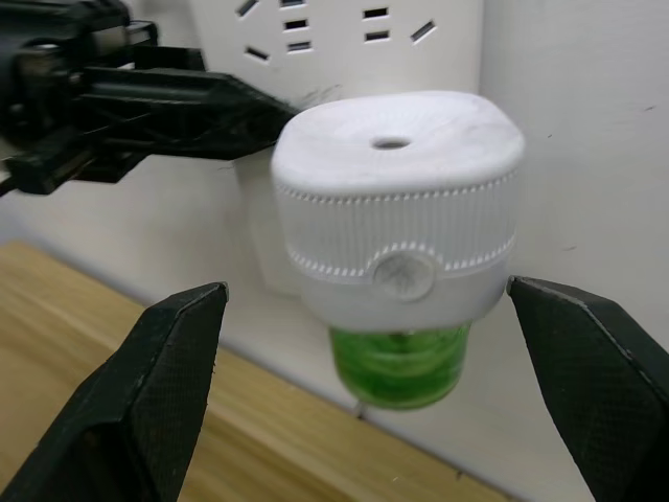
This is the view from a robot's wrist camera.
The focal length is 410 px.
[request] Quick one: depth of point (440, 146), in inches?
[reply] 3.3 in.
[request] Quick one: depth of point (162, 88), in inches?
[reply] 4.9 in.
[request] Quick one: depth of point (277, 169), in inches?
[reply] 3.4 in.
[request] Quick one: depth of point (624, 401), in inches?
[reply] 2.5 in.
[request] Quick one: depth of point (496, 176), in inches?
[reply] 3.1 in.
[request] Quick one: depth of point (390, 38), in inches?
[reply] 4.7 in.
